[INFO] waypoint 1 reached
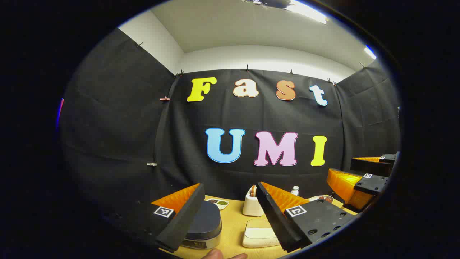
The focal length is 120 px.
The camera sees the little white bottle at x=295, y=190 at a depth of 516 millimeters.
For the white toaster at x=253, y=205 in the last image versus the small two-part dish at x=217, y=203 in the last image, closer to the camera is the white toaster.
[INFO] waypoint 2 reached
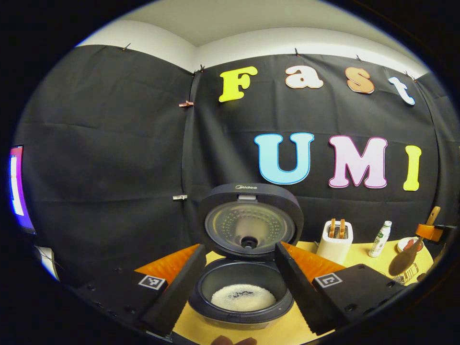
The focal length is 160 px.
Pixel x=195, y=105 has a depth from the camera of 1025 millimeters.
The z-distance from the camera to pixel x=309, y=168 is 706 millimeters.
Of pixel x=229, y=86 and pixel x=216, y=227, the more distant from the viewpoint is pixel x=229, y=86.
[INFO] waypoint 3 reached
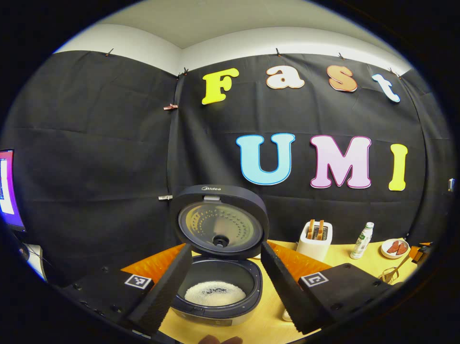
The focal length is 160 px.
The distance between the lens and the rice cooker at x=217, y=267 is 359 millimeters.
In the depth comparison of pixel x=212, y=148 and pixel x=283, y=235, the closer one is pixel x=283, y=235.
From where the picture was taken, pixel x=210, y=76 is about 914 millimeters away.
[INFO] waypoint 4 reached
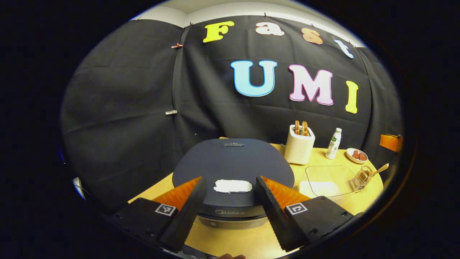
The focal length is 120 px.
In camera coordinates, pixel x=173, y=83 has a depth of 800 millimeters.
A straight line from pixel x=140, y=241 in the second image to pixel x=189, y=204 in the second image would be 457 millimeters long.
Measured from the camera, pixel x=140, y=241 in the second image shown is 667 millimeters away.
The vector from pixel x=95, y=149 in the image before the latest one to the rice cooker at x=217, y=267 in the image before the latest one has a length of 813 millimeters.
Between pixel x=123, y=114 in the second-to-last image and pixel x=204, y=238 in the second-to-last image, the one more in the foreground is pixel x=204, y=238 in the second-to-last image.
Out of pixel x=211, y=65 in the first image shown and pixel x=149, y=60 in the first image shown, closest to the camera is pixel x=149, y=60 in the first image shown.
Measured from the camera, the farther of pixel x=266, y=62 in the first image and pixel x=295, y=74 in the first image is pixel x=266, y=62 in the first image.
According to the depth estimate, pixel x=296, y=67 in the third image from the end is 672 millimeters from the camera.
